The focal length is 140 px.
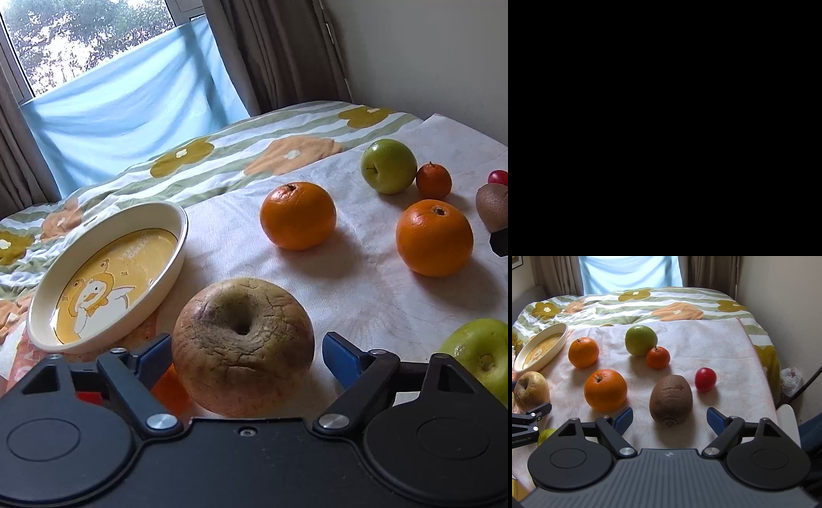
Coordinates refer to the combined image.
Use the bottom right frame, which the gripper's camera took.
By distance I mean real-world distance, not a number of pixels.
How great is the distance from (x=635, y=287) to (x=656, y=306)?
0.772 meters

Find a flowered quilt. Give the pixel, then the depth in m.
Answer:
[647,306], 0.826 m

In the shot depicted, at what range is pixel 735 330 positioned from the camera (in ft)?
0.938

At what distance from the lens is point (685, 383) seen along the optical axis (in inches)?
6.55

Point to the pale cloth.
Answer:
[705, 343]

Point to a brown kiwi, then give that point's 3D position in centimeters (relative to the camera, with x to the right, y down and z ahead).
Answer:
[670,399], at (0.3, 2.6, 14.9)

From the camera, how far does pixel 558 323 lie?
0.316 metres

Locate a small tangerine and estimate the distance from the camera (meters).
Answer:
(658, 357), 0.211 meters

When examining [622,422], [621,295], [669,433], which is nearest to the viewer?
[622,422]

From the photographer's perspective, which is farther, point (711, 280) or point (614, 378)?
point (711, 280)

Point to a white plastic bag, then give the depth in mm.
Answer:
[791, 380], 512 mm

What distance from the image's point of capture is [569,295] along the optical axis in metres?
1.153

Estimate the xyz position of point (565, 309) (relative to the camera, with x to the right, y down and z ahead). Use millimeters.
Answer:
(-954, -610, 979)

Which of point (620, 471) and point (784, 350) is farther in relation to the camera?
point (784, 350)

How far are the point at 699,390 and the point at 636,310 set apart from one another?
773 millimetres

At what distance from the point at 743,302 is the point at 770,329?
45.5 centimetres

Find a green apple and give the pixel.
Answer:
[641,340]

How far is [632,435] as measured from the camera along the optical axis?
15.7 cm

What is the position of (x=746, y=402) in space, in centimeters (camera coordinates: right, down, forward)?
(10.7, 3.7, 17.4)

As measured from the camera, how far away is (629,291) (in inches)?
40.81

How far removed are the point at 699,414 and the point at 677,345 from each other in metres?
0.141

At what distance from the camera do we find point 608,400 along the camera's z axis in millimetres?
156

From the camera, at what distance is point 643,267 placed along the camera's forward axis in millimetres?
1177
